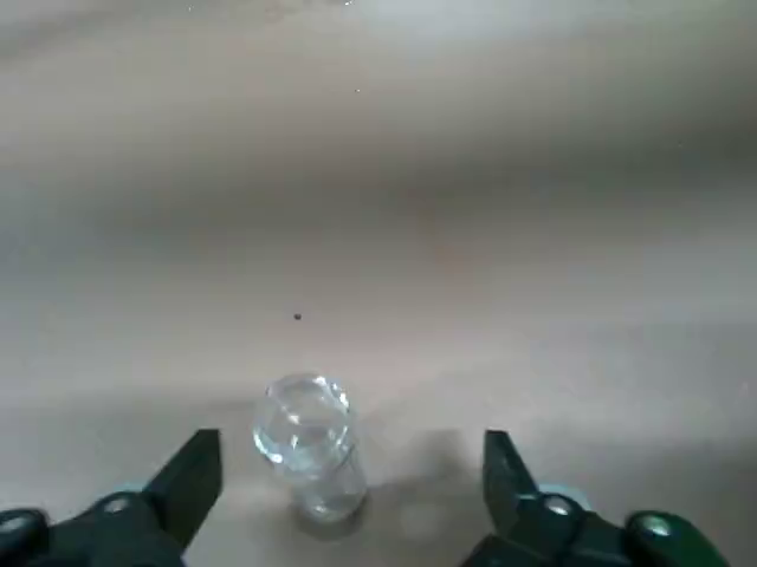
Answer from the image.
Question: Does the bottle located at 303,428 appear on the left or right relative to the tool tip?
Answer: Left!

